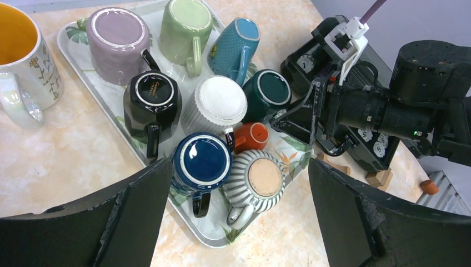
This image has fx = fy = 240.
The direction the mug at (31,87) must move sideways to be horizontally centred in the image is right.
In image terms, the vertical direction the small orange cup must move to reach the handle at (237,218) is down.
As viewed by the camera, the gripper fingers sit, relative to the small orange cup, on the left.
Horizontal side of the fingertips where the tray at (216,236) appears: left
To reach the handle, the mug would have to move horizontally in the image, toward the right.
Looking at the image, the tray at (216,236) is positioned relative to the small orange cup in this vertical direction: down.
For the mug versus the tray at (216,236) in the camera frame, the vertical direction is up.
